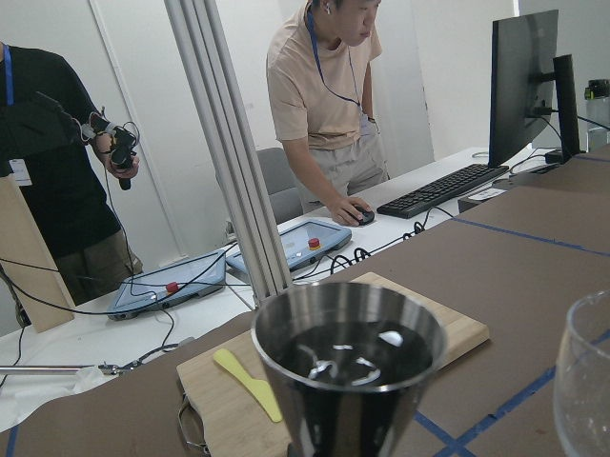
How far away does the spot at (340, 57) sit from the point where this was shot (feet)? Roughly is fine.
I'd estimate 5 ft.
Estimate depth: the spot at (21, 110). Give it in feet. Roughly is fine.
Roughly 3 ft from the viewpoint.
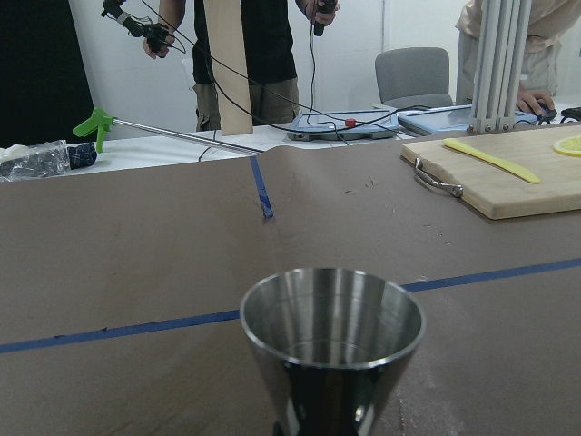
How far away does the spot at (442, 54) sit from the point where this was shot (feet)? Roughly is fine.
I'd estimate 7 ft.
